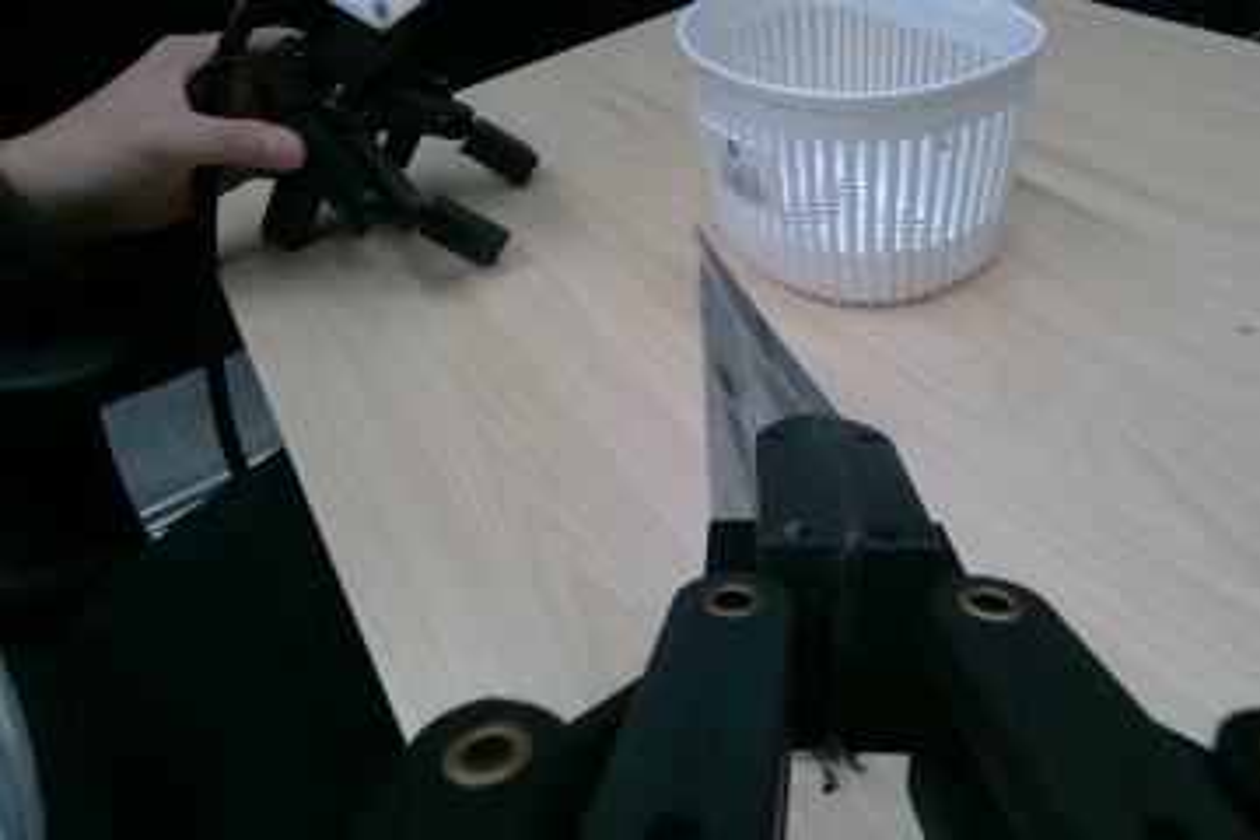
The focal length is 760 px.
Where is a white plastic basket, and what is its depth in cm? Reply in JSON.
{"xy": [862, 96], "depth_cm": 26.7}
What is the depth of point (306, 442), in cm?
32.3
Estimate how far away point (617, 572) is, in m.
0.26
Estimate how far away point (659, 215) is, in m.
0.42
